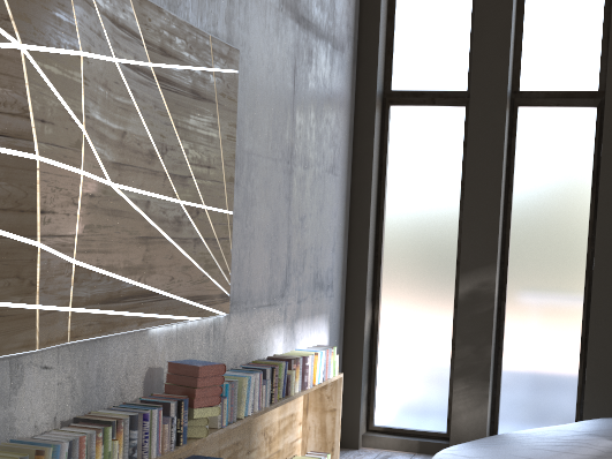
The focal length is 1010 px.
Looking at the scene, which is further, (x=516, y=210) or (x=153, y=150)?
(x=516, y=210)

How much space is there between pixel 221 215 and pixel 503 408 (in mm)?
3810

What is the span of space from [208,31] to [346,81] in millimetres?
2863

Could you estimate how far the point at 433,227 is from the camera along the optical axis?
865 cm

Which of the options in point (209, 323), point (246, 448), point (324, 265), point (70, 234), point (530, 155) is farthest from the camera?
point (530, 155)

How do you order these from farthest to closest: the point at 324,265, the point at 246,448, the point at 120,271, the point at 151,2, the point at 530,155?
1. the point at 530,155
2. the point at 324,265
3. the point at 246,448
4. the point at 151,2
5. the point at 120,271

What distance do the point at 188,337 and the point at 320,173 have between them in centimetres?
259

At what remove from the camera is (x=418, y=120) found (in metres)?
8.70

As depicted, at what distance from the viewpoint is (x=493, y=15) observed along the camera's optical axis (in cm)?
822

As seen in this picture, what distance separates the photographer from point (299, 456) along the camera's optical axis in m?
7.40

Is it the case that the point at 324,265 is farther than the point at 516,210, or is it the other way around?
the point at 516,210

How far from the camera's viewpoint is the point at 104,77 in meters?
4.08

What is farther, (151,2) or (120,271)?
(151,2)

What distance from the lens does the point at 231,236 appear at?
5.87 m

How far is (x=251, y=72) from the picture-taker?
20.2ft

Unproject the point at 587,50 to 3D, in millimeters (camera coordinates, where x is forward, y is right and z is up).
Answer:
(8312, 2268, 1434)

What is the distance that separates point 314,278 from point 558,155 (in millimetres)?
2352

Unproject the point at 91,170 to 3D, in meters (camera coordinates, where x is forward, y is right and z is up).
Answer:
(3.97, -0.83, 0.23)

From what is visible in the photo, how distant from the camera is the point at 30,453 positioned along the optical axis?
3.45m

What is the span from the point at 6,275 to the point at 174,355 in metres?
1.88

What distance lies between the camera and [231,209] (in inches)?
230

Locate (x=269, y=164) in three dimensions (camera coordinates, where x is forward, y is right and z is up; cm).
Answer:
(653, -24, 41)

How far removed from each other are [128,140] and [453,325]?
4.69 meters
